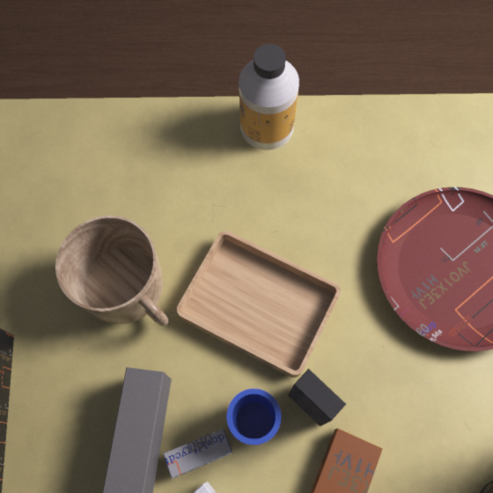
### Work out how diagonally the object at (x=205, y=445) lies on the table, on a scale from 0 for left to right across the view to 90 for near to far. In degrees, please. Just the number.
22

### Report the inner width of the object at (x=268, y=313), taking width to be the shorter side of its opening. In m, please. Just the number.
0.091

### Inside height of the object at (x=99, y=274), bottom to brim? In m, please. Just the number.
0.073

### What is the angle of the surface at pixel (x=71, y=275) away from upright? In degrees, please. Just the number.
3

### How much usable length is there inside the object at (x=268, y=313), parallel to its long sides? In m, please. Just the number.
0.128

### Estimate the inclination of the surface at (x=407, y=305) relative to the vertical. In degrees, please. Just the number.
64

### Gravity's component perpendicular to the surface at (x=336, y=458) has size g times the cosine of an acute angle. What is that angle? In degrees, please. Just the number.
0

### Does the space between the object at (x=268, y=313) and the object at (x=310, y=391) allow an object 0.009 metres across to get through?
no

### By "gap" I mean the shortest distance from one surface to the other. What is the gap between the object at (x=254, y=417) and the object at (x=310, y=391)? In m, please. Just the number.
0.017

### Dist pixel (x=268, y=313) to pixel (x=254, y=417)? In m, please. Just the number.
0.101

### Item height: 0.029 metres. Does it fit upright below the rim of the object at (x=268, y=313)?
no

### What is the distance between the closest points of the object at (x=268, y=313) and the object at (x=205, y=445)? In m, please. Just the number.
0.073

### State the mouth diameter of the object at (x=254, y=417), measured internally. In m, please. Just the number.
0.037

